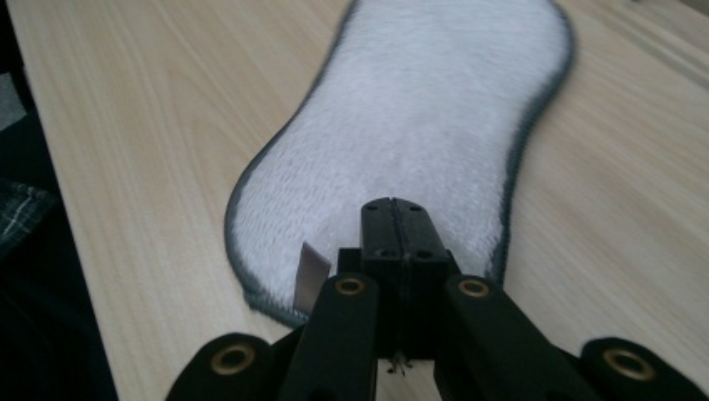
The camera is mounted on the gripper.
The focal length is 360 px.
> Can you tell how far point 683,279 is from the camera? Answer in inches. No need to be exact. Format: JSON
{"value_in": 4}
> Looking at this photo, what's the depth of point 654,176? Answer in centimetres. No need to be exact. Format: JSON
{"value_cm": 13}
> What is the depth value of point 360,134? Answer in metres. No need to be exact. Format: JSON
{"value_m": 0.15}
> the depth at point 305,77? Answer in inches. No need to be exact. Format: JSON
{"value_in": 7}
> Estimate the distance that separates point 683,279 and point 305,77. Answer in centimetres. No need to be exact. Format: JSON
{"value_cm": 16}
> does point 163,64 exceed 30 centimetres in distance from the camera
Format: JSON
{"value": false}
